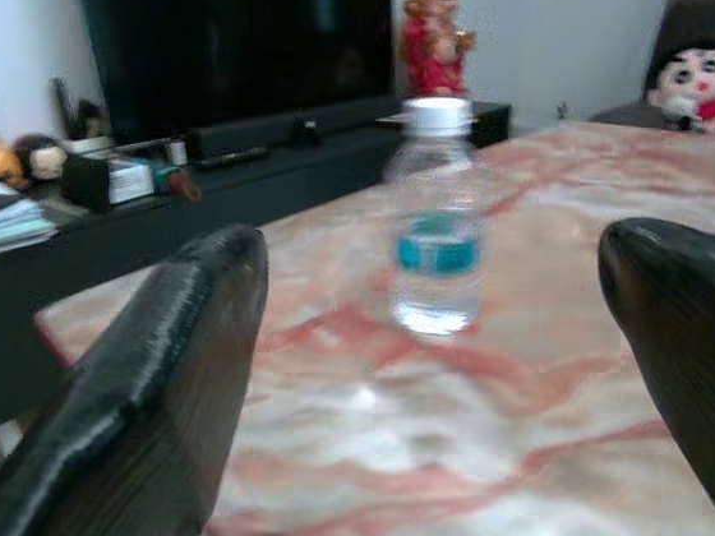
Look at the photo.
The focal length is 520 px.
Operator: Quick check: how far is the surface at (476,472) from the surface at (439,285)?
A. 4.3 inches B. 6.7 inches
Robot: A. 4.3 inches
Operator: Between the surface at (333,526) and the surface at (407,396), which is at greater depth?
A. the surface at (407,396) B. the surface at (333,526)
Robot: A. the surface at (407,396)
Operator: Which one is more in the foreground, the surface at (476,472) or the surface at (28,269)?
A. the surface at (476,472) B. the surface at (28,269)
Robot: A. the surface at (476,472)
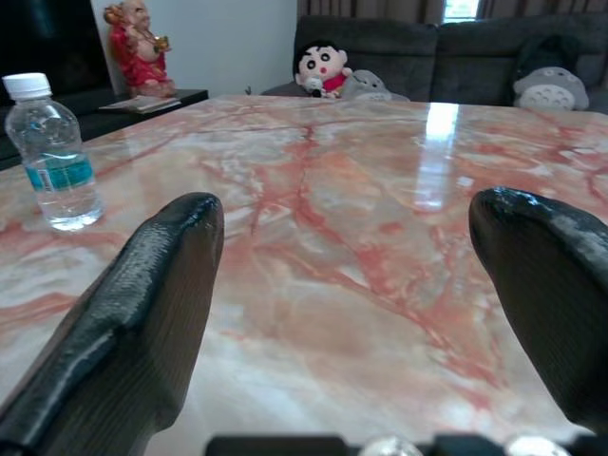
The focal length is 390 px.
Operator: Quick check: how far is the surface at (457,381) from the surface at (365,216)?
A. 4.7 inches B. 12.1 inches C. 7.5 inches
Robot: C. 7.5 inches
Operator: Between the surface at (365,216) and the surface at (563,407), which is at greater depth?
A. the surface at (365,216) B. the surface at (563,407)
Robot: A. the surface at (365,216)
Operator: Which one is more in the foreground, the surface at (144,149) or the surface at (258,428)?
A. the surface at (258,428) B. the surface at (144,149)
Robot: A. the surface at (258,428)
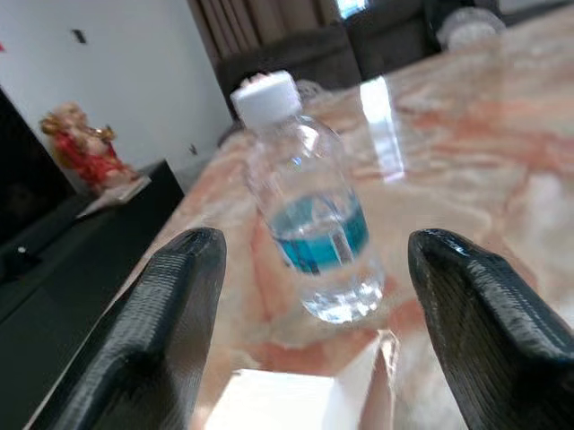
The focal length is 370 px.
Operator: Quick check: how far is the surface at (379,289) from the surface at (270,314)?
A. 1.7 inches B. 1.0 inches C. 3.0 inches
Robot: C. 3.0 inches
Operator: Between the surface at (470,109) and the surface at (379,289), which is at greater depth?
A. the surface at (470,109) B. the surface at (379,289)
Robot: A. the surface at (470,109)
Operator: Which one is more in the foreground, the surface at (164,274) or the surface at (270,314)?
A. the surface at (270,314) B. the surface at (164,274)
Robot: B. the surface at (164,274)
